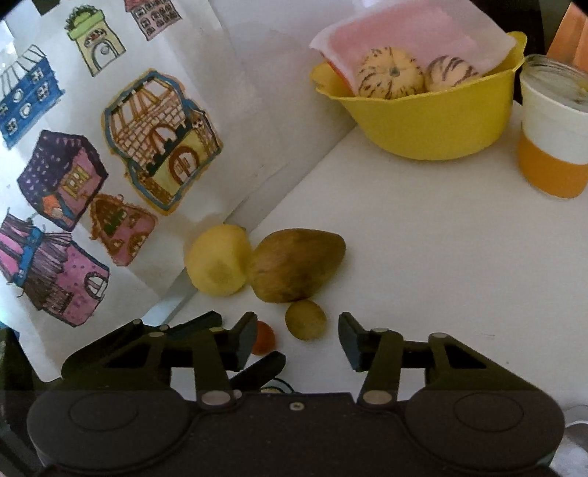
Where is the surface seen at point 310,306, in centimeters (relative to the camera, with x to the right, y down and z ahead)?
(1.0, 3.5, 17.9)

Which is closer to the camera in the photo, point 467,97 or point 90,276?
point 467,97

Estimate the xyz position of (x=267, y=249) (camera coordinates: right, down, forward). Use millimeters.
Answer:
(-19, -2, 182)

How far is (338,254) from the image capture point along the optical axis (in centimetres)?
19.2

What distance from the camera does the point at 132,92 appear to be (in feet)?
0.487

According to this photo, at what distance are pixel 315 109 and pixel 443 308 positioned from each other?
0.236 m

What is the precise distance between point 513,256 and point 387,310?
10.4 cm

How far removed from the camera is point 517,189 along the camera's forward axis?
175 millimetres

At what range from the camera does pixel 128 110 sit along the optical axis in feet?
0.499

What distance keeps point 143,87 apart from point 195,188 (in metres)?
0.097

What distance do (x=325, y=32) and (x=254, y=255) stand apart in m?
0.194

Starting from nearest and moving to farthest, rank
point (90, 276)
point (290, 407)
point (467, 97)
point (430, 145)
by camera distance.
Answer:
point (290, 407) < point (467, 97) < point (90, 276) < point (430, 145)

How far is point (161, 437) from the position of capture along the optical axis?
4.0 centimetres

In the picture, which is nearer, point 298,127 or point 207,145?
point 207,145

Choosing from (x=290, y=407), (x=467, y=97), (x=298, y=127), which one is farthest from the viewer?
(x=298, y=127)

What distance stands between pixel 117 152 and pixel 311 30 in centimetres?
23.0

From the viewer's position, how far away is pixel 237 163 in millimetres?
236

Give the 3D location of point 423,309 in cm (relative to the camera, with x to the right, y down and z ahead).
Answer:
(8.3, 3.7, 16.5)

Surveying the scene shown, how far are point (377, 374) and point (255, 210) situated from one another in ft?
0.746

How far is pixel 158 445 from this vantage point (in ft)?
0.122

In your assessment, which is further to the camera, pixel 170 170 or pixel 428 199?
pixel 428 199

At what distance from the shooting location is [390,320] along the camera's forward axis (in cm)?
17.1

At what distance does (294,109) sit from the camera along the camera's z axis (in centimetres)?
25.6
